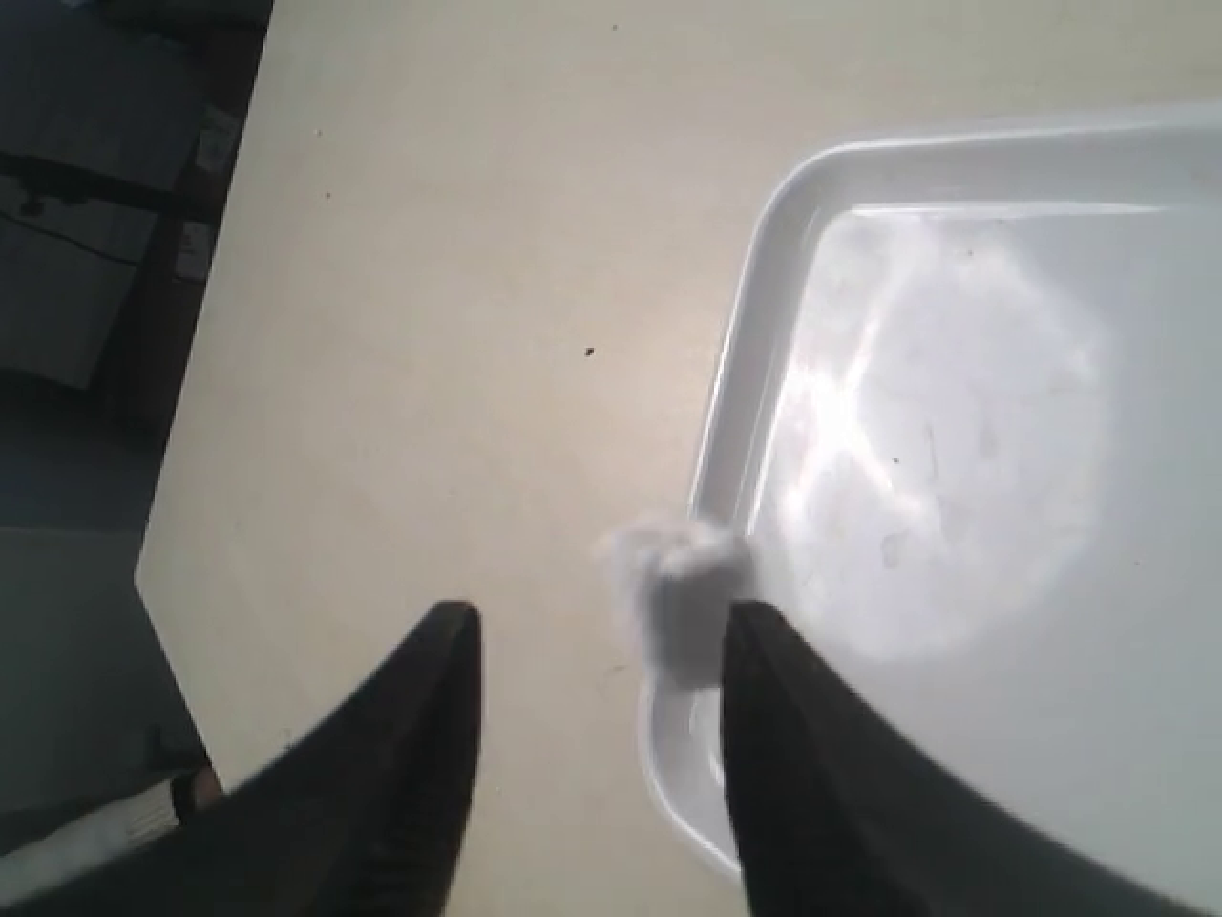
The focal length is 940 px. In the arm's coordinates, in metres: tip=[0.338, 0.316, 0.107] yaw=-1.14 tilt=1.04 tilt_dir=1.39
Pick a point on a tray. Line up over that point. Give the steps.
Tray: at (961, 449)
Where the gripper would land: (1076, 643)
Offset right in the image ≈ -0.024 m
Offset up in the image ≈ 0.041 m
Image right, in the arm's axes = (cos(yaw), sin(yaw)) = (cos(-1.14), sin(-1.14)) = (0.418, -0.909)
Image up, in the arm's axes = (-sin(yaw), cos(yaw)) = (0.909, 0.418)
Move = offset right × image right + offset up × image up = -0.024 × (0.418, -0.909) + 0.041 × (0.909, 0.418) = (0.027, 0.039) m
Goal = tip + move = (0.338, 0.316) + (0.027, 0.039) = (0.365, 0.355) m
Length of the move = √(0.027² + 0.039²) = 0.047 m
Lined up before moving (within 0.02 m)? 0.047 ≥ 0.02, so no
